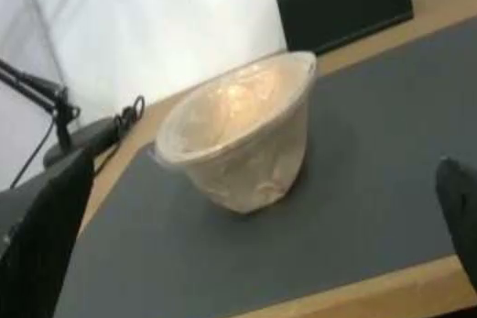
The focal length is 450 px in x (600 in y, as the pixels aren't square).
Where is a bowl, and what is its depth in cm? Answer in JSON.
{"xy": [243, 135], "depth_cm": 32.0}
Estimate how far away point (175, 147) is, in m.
0.400
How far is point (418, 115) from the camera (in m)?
0.420
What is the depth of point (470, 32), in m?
0.531
